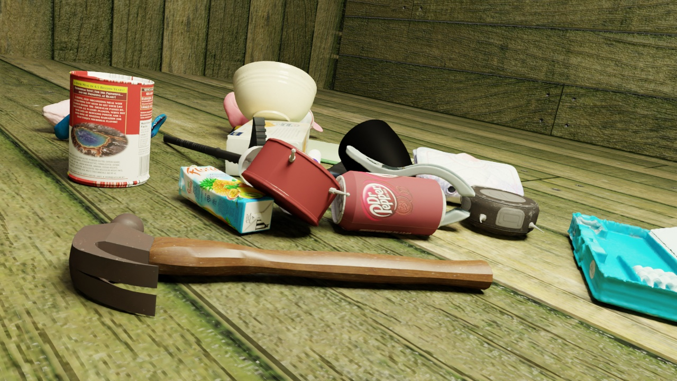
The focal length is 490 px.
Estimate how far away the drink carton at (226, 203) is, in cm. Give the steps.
Edges: (179, 173), (270, 223)
Physical span ≈ 10.7 cm
Span in pixels = √((270 − 179)² + (223 − 173)²) = 104 px
Distance = focal length × physical span ÷ span in pixels = 490 × 10.7 ÷ 104 = 50.4 cm
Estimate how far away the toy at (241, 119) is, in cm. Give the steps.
Edges: (223, 107), (323, 131)
Physical span ≈ 22.0 cm
Span in pixels = √((323 − 223)² + (131 − 107)²) = 103 px
Distance = focal length × physical span ÷ span in pixels = 490 × 22.0 ÷ 103 = 104.7 cm
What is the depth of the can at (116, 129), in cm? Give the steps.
Edges: (111, 73), (111, 187)
Physical span ≈ 13.0 cm
Span in pixels = 187 − 73 = 114 px
Distance = focal length × physical span ÷ span in pixels = 490 × 13.0 ÷ 114 = 55.9 cm
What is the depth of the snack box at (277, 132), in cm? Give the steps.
Edges: (225, 161), (309, 132)
Physical span ≈ 13.9 cm
Span in pixels = √((309 − 225)² + (161 − 132)²) = 89 px
Distance = focal length × physical span ÷ span in pixels = 490 × 13.9 ÷ 89 = 76.5 cm
